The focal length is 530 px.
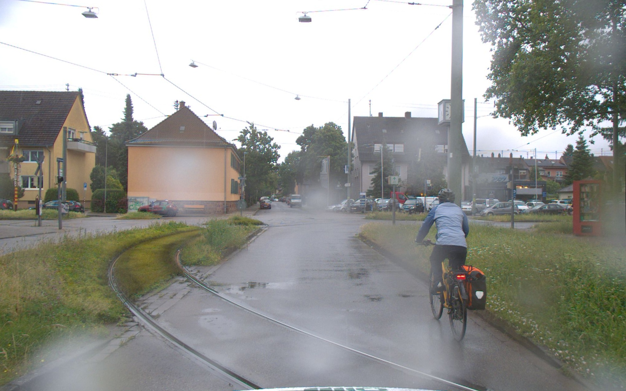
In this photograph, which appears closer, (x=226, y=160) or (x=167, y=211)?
(x=167, y=211)

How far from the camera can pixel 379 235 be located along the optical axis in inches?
769

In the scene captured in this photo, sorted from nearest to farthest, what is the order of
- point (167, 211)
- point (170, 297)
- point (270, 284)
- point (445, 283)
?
point (445, 283) → point (170, 297) → point (270, 284) → point (167, 211)

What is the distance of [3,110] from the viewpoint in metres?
60.2

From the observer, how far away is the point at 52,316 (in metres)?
5.61

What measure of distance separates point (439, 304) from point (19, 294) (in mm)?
4777

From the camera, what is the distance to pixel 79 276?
9.06 metres

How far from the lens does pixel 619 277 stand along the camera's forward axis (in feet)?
22.8

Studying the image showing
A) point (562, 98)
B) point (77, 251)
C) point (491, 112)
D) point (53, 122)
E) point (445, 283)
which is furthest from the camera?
point (53, 122)

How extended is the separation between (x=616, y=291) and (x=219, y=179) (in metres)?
50.2

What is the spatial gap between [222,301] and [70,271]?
3.41 metres

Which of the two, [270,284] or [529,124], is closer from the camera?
[270,284]

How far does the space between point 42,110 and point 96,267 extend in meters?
57.7

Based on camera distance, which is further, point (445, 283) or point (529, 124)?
point (529, 124)

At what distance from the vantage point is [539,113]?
80.4 ft

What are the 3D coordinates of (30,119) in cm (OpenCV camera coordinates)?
(-3238, -785, 5917)

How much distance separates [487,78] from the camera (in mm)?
24054

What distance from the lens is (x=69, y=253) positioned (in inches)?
482

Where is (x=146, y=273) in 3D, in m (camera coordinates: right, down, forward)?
(-3.31, 1.49, 10.16)

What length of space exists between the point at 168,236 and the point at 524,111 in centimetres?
1680

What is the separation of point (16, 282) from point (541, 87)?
22.0m

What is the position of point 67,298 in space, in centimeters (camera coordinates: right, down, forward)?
(-298, 120, 625)

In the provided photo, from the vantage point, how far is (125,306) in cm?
719
